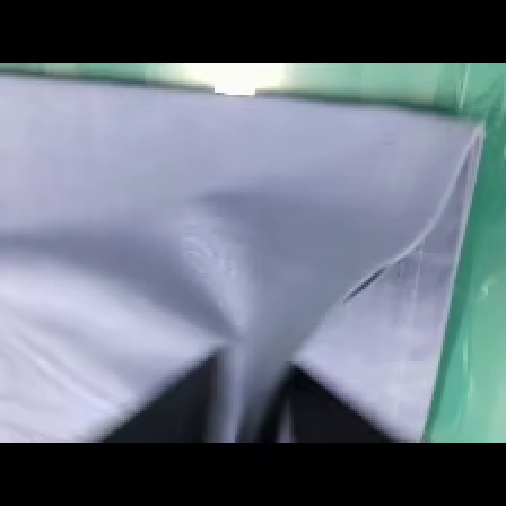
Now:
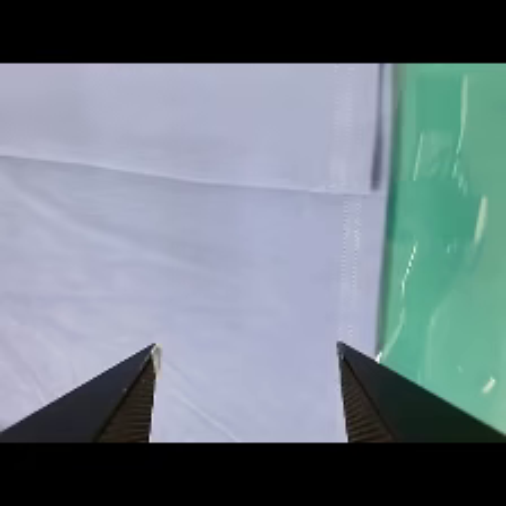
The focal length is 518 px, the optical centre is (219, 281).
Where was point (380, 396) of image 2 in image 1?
on the gripper
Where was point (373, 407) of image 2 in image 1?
on the gripper
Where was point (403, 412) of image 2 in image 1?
on the gripper
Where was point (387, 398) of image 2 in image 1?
on the gripper
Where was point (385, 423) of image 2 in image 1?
on the gripper
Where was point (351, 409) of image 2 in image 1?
on the gripper
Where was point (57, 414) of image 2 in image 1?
on the gripper
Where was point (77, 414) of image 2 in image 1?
on the gripper
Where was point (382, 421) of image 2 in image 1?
on the gripper
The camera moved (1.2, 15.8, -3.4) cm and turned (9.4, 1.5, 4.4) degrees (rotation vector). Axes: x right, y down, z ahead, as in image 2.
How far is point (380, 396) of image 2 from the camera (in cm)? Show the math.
In image 1: it moves with the camera, so can't triangulate
Depth by eye ≈ 12.5 cm
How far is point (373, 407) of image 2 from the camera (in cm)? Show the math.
In image 1: it moves with the camera, so can't triangulate
Depth by eye ≈ 13.0 cm
